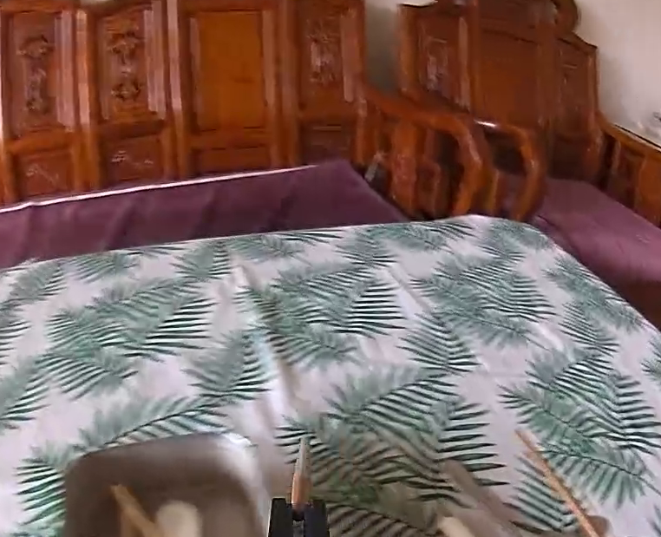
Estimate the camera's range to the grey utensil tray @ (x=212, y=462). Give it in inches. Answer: 13.0 inches
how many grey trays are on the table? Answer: there's one grey tray on the table.
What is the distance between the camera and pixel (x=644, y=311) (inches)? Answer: 42.7 inches
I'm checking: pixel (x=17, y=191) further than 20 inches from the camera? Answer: yep
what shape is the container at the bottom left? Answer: it looks like a rectangle with rounded corners.
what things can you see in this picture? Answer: i can see carved wooden seats with purple cushions, a table with a leaf-print cloth, a grey tray, some thin sticks and part of a black gripper.
